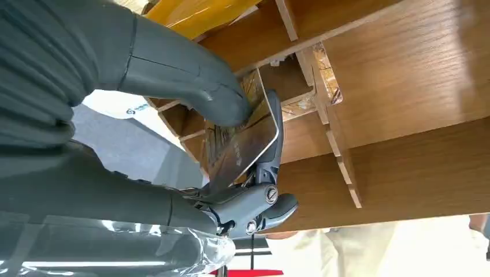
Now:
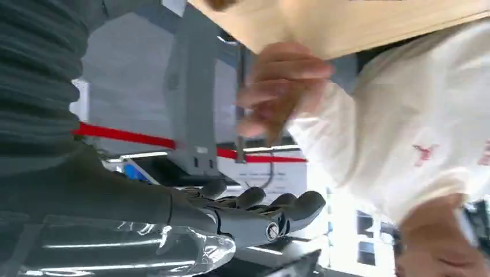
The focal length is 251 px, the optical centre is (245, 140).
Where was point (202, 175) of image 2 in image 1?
out of view
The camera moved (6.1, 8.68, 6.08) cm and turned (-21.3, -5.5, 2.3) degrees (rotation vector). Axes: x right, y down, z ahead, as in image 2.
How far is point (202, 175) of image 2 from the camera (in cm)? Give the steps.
Same point in image 1: out of view, so can't triangulate
Estimated depth ≈ 115.8 cm
